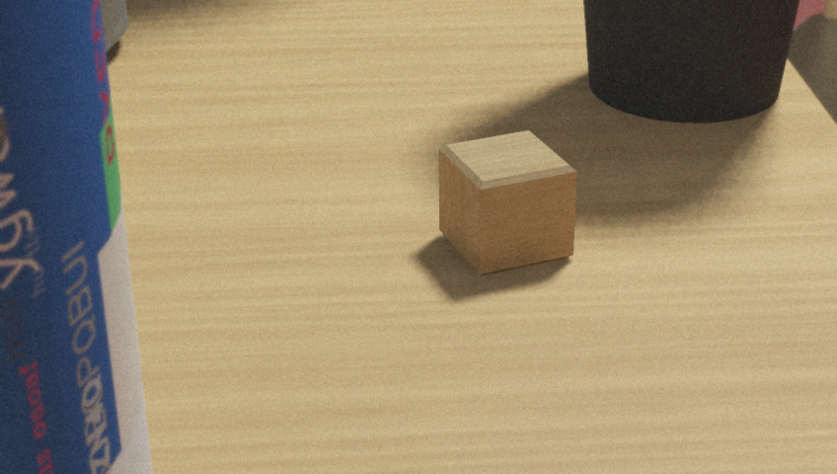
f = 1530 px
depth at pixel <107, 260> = 18.8 cm
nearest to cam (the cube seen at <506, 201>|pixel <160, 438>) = pixel <160, 438>
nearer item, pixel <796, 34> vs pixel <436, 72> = pixel <436, 72>
